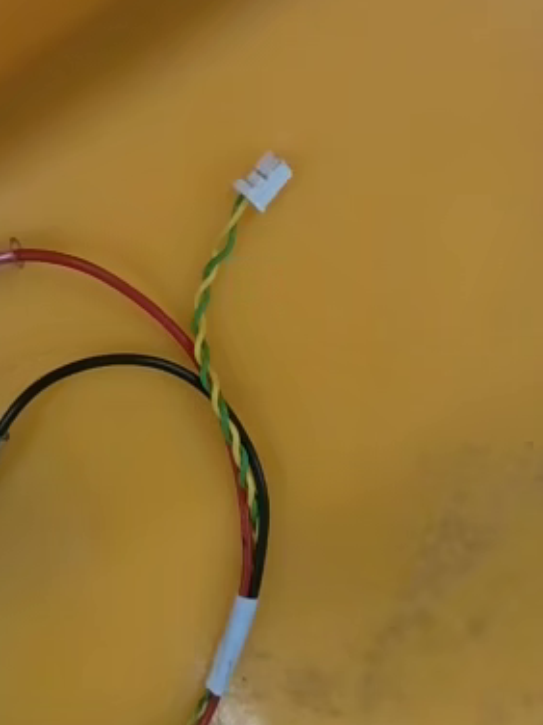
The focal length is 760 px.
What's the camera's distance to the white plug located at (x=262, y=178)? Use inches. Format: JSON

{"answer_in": 5.0}

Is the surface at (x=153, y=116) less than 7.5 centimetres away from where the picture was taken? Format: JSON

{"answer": false}

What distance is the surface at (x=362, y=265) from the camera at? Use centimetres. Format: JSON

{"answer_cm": 13.3}

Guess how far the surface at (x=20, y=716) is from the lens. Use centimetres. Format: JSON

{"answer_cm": 15.2}

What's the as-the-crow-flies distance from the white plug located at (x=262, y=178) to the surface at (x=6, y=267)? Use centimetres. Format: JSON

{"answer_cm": 4.5}

